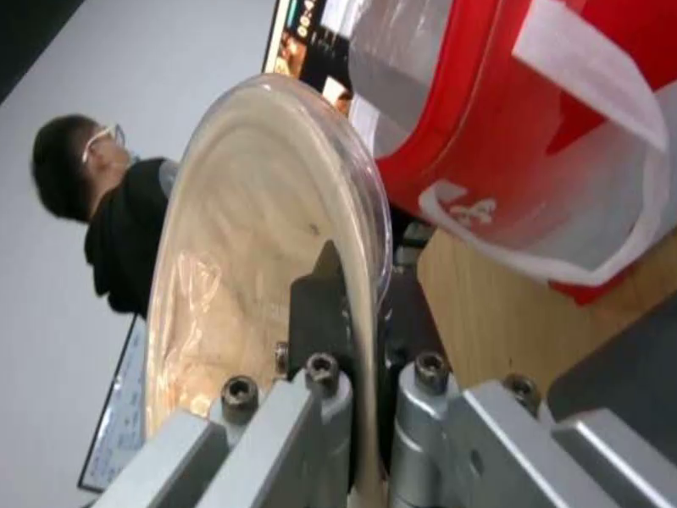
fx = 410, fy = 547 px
Question: Depth estimate for the point at 166,96, please. No need to be exact. Write numbers in words.
Answer: eleven feet

Question: Depth estimate for the point at 105,2, please. No need to be exact. Write numbers in words.
Answer: twelve feet

Question: Depth estimate for the point at 58,503, please. No need to be exact. Write numbers in words.
Answer: seven feet

Question: Depth estimate for the point at 110,422, please. No need to be exact. Write numbers in words.
Answer: seven feet

Question: Depth estimate for the point at 93,187, please. No need to be exact. Write numbers in words.
Answer: three feet

